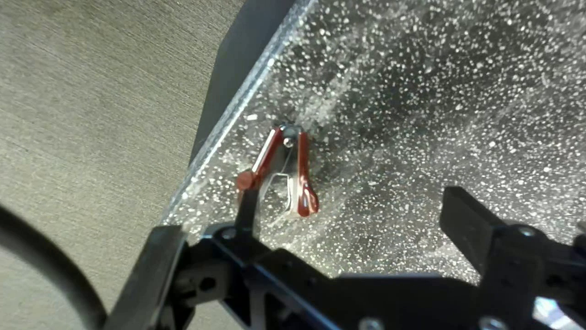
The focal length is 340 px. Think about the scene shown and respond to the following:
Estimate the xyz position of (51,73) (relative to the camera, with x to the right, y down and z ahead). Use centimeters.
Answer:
(-71.6, -27.4, 99.1)

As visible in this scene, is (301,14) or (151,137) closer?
(301,14)

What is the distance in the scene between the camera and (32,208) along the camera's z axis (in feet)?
3.96

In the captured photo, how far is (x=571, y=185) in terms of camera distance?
0.26m

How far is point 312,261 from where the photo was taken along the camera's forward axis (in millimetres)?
270

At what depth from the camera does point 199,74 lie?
103.5 cm

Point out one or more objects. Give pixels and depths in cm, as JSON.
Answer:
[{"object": "staple remover", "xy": [303, 161], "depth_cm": 21.0}]

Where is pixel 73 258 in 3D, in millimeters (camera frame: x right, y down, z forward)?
(-884, 369, 1346)

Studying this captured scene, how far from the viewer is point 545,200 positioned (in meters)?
0.27

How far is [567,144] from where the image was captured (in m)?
0.24

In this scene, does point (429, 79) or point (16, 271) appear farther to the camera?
point (16, 271)

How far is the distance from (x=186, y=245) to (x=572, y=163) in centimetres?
28.4

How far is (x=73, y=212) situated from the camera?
1237 mm

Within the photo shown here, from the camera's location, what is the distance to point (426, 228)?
268 millimetres

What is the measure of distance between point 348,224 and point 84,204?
1.26m

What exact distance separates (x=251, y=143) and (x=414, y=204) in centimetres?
13.2

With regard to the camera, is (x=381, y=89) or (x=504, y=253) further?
(x=381, y=89)

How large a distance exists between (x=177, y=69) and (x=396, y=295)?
3.473 feet
